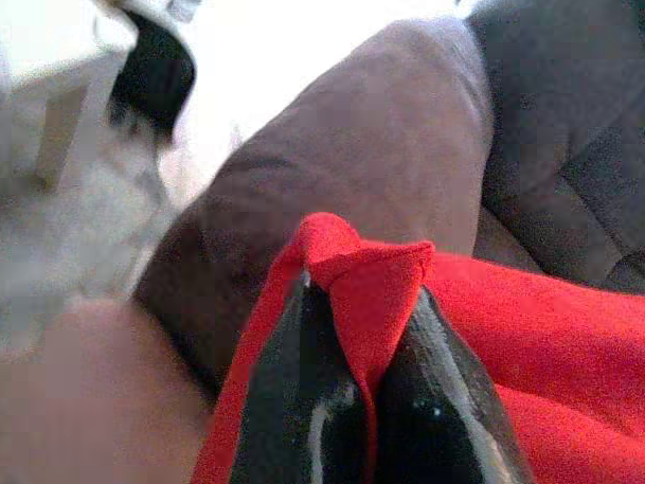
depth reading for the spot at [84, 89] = 49.7 cm
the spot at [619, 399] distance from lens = 9.5 cm
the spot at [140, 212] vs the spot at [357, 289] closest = The spot at [357, 289]
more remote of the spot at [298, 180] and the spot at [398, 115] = The spot at [398, 115]
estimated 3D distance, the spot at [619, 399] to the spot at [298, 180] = 21.4 cm
